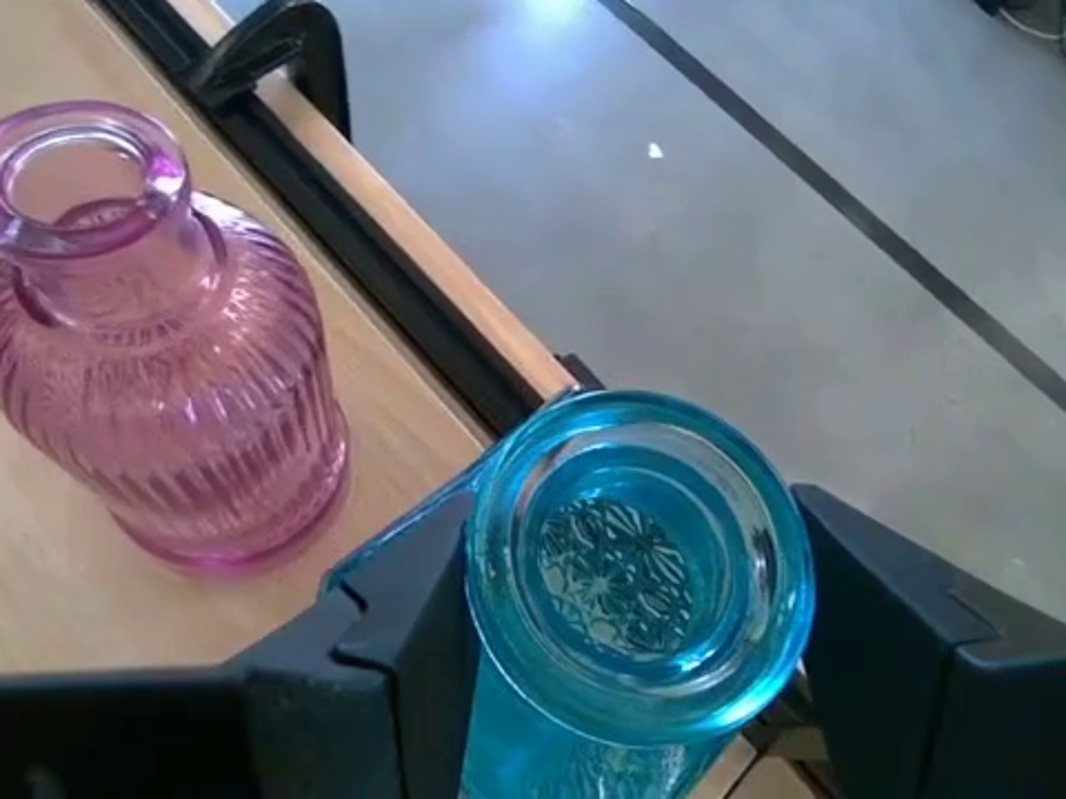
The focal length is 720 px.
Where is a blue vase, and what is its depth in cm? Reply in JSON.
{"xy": [642, 567], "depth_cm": 9.2}
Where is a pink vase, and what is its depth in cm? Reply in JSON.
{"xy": [149, 331], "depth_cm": 12.0}
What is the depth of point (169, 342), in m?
0.124
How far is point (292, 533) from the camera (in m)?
0.197
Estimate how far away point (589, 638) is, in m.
0.086
